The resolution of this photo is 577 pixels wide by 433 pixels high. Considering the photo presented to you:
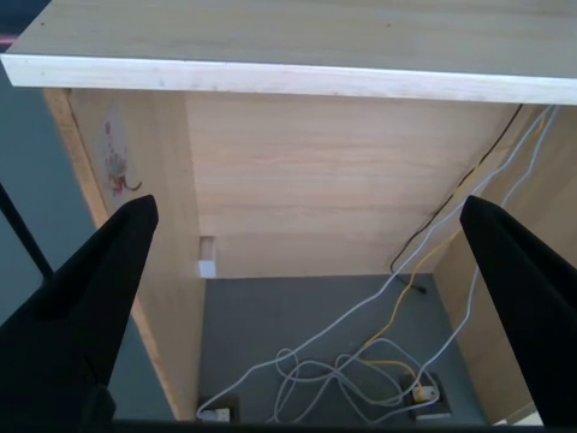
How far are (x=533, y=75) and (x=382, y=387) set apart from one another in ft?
3.317

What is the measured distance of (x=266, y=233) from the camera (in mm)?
1106

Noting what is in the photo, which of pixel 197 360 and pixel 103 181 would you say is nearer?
pixel 103 181

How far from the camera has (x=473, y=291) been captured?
1.119m

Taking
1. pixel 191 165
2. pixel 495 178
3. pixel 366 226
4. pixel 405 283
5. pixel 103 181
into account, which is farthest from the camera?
pixel 405 283

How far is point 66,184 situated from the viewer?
1367 mm

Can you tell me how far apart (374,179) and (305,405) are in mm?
604

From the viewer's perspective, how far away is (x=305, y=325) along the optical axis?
3.860ft

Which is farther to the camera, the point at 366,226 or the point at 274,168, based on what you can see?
the point at 366,226

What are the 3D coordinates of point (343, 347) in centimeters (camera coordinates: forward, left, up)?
(114.5, -15.6, -37.4)

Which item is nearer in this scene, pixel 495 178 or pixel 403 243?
pixel 495 178

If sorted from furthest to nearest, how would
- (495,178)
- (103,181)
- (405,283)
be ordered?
(405,283) → (495,178) → (103,181)

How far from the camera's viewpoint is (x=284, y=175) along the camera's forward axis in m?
0.960

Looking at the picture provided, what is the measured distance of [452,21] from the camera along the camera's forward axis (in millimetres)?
299

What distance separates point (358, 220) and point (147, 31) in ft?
3.014

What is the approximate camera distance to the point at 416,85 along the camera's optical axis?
234 mm

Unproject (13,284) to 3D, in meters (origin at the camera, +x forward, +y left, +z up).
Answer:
(1.145, 0.785, -0.195)

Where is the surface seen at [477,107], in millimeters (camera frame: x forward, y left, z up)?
(878, -406, 232)

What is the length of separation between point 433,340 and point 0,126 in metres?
1.705

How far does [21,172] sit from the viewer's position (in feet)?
4.561

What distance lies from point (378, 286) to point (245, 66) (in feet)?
3.740

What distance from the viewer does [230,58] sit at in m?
0.224

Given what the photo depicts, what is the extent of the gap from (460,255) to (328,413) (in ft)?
1.877
